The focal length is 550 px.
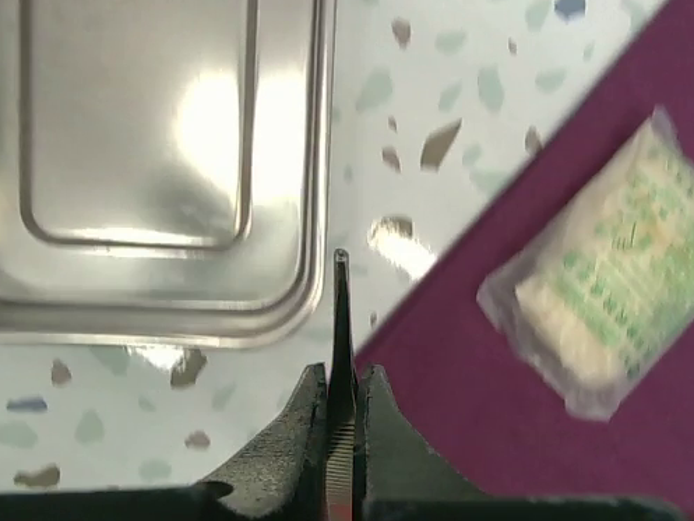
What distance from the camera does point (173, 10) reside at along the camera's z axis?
0.779 ft

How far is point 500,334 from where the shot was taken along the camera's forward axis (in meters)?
0.252

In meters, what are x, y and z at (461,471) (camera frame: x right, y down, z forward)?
(0.055, 0.102, 0.256)

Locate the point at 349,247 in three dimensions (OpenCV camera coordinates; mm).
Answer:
(2, -6, 250)

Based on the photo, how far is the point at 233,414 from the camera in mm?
250

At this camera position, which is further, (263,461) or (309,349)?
(309,349)

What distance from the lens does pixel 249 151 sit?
9.58 inches

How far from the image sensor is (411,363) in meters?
0.251

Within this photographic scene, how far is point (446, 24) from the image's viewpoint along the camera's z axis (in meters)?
0.248

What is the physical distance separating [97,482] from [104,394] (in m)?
0.041

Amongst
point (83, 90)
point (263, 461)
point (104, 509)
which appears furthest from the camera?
point (83, 90)

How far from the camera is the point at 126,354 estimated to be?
0.803ft

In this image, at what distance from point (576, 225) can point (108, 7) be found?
0.219 meters

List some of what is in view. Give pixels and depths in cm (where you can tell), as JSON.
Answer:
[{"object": "speckled counter", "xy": [485, 69], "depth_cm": 25.0}, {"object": "green-printed packet", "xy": [617, 280], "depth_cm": 23.0}, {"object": "thin metal instrument", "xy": [341, 309]}, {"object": "steel tray", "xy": [137, 98], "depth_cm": 23.8}]

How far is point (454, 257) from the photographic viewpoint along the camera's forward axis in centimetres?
25.0

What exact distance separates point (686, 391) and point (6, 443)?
325mm

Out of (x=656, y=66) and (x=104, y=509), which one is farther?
(x=656, y=66)

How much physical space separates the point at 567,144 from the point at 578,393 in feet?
0.383
